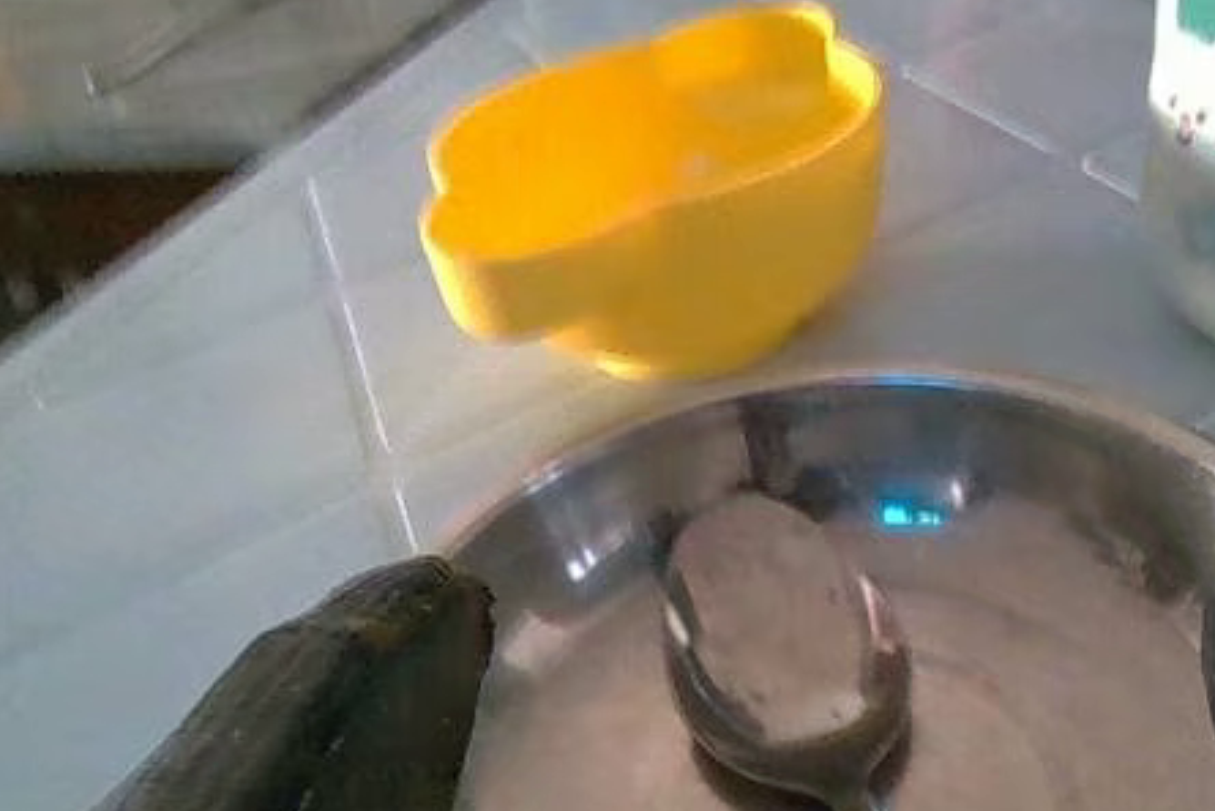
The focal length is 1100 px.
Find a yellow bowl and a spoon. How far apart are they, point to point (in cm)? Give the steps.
Yellow bowl: pixel (577, 244), depth ≈ 20.8 cm
Spoon: pixel (782, 640), depth ≈ 19.0 cm
Offset across the image ≈ 8.2 cm
Depth offset = 20.8 - 19.0 = 1.8 cm
Distance = √(offset across the image² + depth offset²) = √(8.2² + 1.8²) = 8.4 cm
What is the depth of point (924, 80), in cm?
40.1
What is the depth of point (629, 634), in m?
0.205
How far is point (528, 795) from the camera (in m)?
0.183
